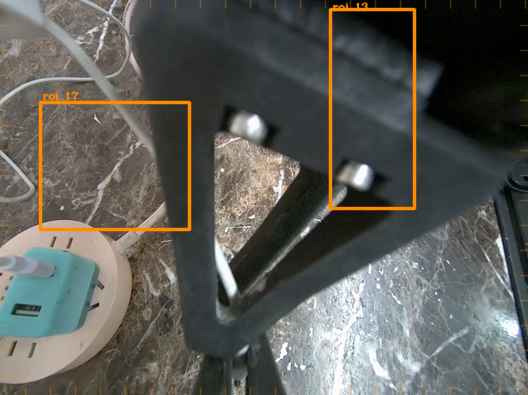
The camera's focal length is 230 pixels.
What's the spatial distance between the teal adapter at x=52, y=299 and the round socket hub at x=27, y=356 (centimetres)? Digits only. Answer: 6.9
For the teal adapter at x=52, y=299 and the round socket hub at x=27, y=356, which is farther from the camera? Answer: round socket hub
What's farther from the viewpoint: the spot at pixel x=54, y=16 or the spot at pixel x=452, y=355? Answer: spot at pixel x=54, y=16
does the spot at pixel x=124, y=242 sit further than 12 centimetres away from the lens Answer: yes
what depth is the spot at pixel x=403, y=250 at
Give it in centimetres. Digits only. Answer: 23.5
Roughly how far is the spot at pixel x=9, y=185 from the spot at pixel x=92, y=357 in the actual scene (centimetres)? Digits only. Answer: 17.5
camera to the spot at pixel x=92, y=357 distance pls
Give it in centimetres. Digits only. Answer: 15.9
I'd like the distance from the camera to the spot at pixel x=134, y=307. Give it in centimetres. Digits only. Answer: 17.7
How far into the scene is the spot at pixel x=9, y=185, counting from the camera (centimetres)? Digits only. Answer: 19.5
